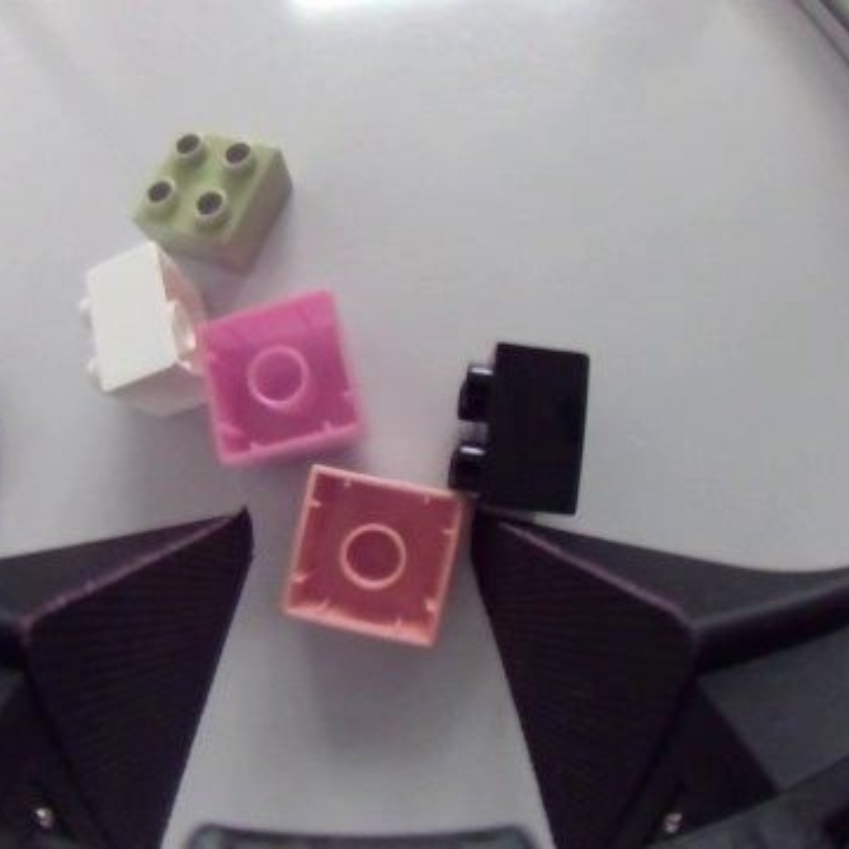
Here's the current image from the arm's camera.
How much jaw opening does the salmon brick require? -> Best guess: 0.032 m.
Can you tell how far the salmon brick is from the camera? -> About 0.105 m.
